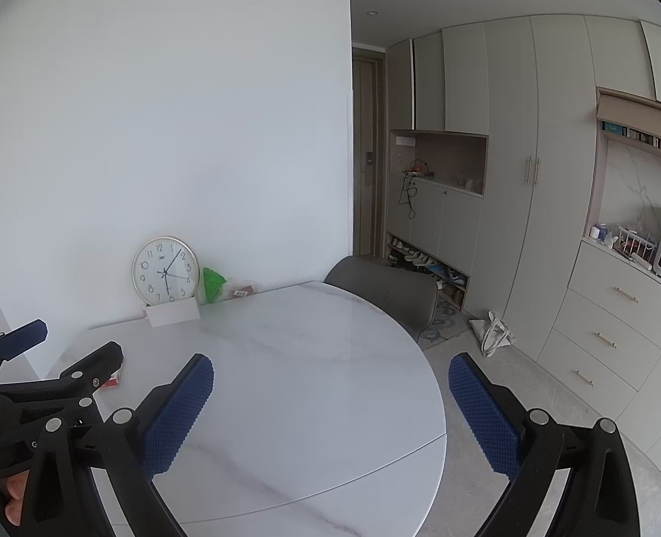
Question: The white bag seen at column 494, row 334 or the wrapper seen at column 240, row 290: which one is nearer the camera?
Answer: The wrapper.

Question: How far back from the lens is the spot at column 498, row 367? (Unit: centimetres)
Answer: 158.4 cm.

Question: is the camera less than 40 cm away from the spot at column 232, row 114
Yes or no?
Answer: No.

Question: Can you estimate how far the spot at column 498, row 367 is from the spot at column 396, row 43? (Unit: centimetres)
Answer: 285.7 cm.

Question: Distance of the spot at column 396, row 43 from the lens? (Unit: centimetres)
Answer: 203.3 cm.

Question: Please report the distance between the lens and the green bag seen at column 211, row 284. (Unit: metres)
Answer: 0.960 m.

